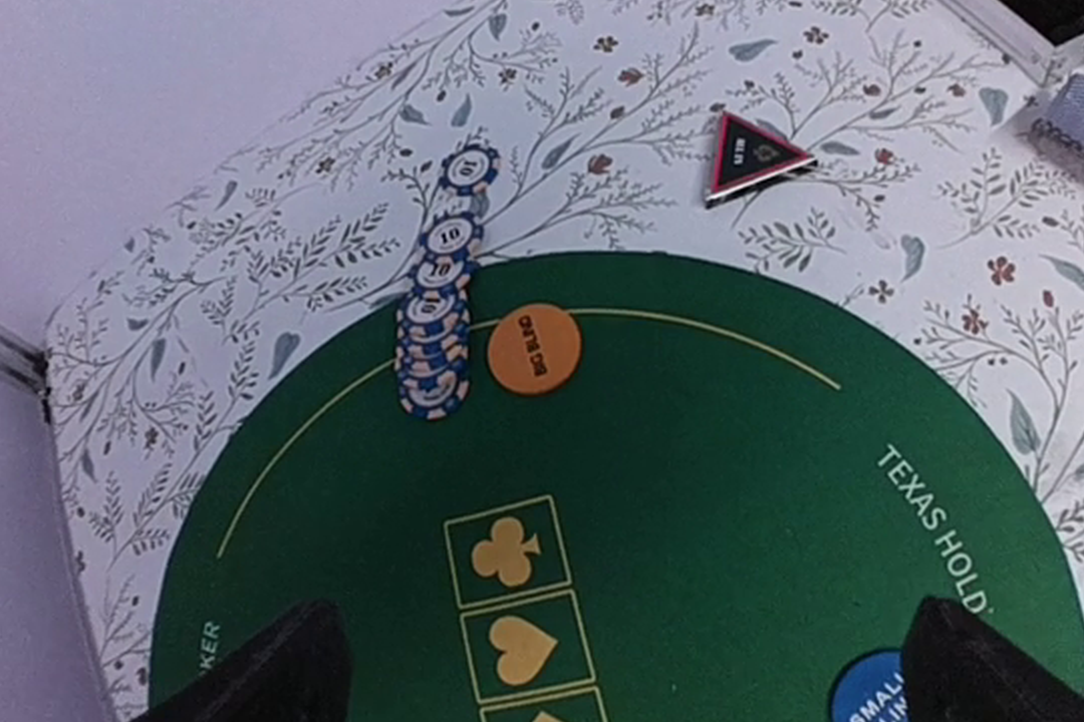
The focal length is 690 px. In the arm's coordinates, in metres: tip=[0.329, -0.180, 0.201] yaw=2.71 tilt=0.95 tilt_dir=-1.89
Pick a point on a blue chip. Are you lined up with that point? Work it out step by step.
Blue chip: at (868, 700)
Where the gripper would land if lowered vertically: (702, 643)
Offset right in the image ≈ 0.068 m
Offset up in the image ≈ -0.030 m
Image right, in the arm's axes = (cos(yaw), sin(yaw)) = (cos(2.71), sin(2.71)) = (-0.908, 0.418)
Image up, in the arm's axes = (-sin(yaw), cos(yaw)) = (-0.418, -0.908)
Move = offset right × image right + offset up × image up = 0.068 × (-0.908, 0.418) + (-0.030) × (-0.418, -0.908) = (-0.049, 0.056) m
New position = tip + move = (0.329, -0.180) + (-0.049, 0.056) = (0.280, -0.124) m
Distance to move = √((-0.049)² + 0.056²) = 0.074 m
Lined up (within 0.02 m)? 0.074 ≥ 0.02, so no
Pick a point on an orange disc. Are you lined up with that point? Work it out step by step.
Orange disc: at (534, 347)
Where the gripper would land if lowered vertically: (702, 643)
Offset right in the image ≈ -0.078 m
Offset up in the image ≈ 0.143 m
Image right, in the arm's axes = (cos(yaw), sin(yaw)) = (cos(2.71), sin(2.71)) = (-0.908, 0.418)
Image up, in the arm's axes = (-sin(yaw), cos(yaw)) = (-0.418, -0.908)
Move = offset right × image right + offset up × image up = -0.078 × (-0.908, 0.418) + 0.143 × (-0.418, -0.908) = (0.011, -0.162) m
New position = tip + move = (0.329, -0.180) + (0.011, -0.162) = (0.340, -0.342) m
Distance to move = √(0.011² + (-0.162)²) = 0.162 m
Lined up (within 0.02 m)? 0.162 ≥ 0.02, so no
